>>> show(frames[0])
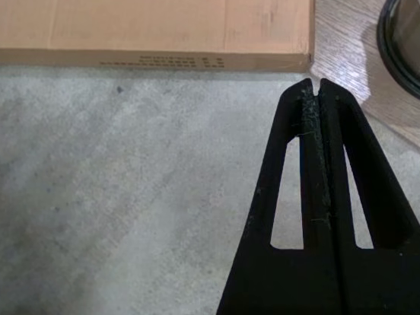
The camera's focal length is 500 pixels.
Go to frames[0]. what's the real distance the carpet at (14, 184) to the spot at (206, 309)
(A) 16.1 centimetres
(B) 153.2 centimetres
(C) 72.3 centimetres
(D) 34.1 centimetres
D
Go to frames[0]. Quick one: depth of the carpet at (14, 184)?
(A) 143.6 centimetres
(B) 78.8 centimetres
B
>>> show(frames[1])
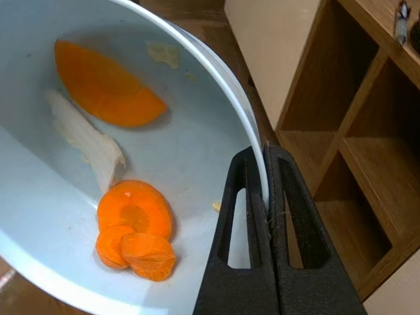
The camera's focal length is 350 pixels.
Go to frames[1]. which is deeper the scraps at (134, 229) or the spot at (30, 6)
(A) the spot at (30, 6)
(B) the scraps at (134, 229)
B
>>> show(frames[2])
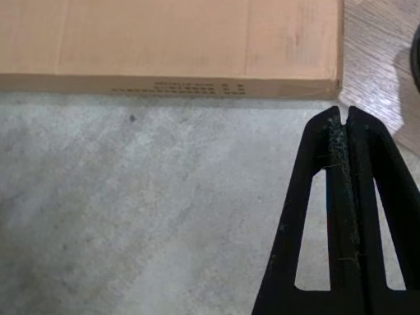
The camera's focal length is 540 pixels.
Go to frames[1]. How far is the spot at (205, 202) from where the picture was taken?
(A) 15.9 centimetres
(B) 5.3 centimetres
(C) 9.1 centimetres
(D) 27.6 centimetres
A
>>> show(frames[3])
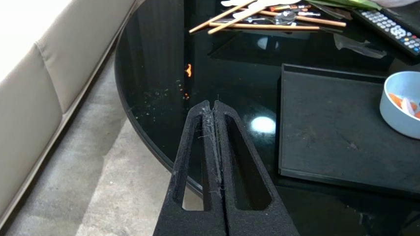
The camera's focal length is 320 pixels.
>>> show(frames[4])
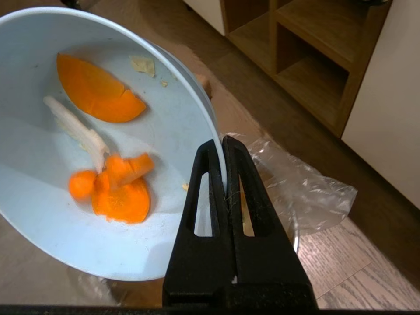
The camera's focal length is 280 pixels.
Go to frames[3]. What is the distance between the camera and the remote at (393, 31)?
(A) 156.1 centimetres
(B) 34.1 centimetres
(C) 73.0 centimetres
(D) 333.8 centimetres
C
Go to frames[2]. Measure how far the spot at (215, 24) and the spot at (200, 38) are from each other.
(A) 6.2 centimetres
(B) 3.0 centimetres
B
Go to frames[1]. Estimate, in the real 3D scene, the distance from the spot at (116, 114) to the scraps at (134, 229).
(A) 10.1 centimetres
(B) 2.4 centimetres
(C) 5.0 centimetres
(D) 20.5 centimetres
C
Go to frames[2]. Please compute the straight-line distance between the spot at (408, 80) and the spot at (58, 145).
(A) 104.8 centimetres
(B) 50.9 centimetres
B
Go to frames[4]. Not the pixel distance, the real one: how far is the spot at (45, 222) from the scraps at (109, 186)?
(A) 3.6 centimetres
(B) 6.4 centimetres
A
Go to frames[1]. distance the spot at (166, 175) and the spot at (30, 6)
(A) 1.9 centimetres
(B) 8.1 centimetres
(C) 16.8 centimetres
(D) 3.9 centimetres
B
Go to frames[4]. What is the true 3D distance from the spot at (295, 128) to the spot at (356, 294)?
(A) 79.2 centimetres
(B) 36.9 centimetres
B
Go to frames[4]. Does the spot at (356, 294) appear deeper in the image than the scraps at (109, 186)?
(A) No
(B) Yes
B
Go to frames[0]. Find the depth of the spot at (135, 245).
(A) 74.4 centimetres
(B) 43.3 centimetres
A
